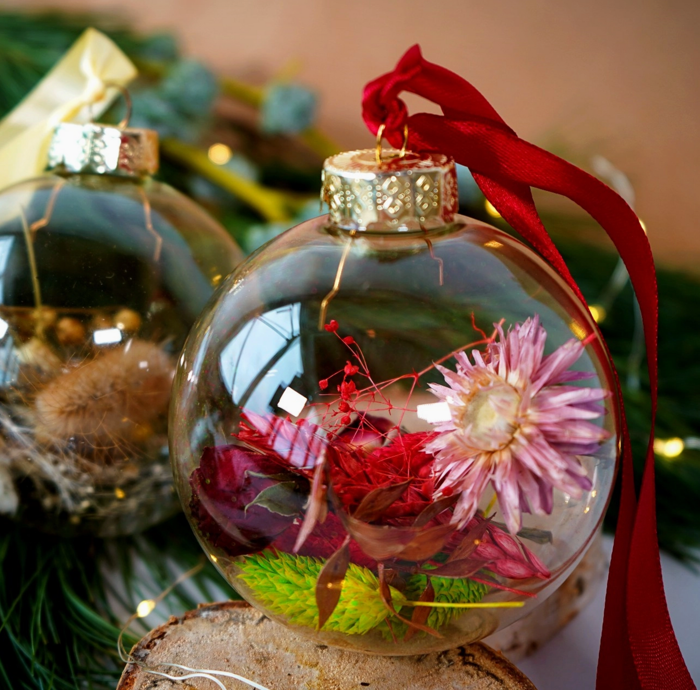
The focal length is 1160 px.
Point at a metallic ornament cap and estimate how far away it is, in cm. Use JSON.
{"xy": [390, 190], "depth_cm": 20.5}
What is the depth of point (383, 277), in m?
0.205
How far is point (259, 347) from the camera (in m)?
0.205
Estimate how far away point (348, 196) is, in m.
0.208
